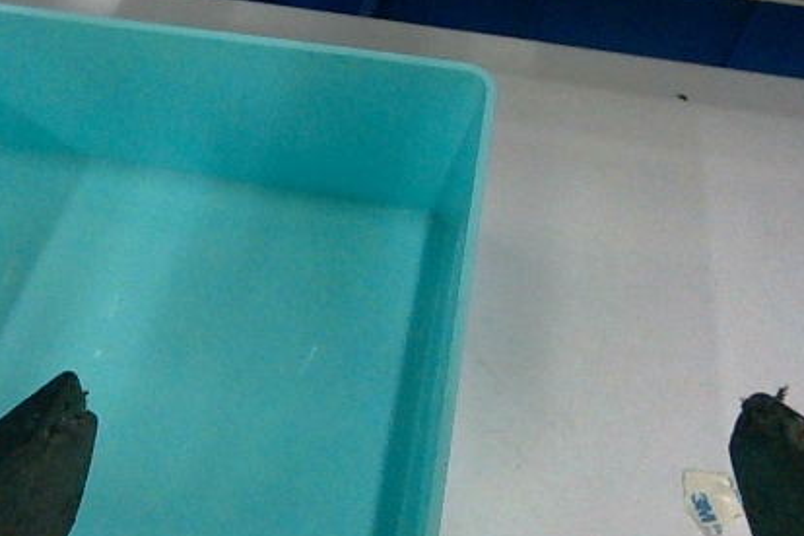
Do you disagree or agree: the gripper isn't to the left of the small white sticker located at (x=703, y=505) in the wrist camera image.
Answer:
disagree
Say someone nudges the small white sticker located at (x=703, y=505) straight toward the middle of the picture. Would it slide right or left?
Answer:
left
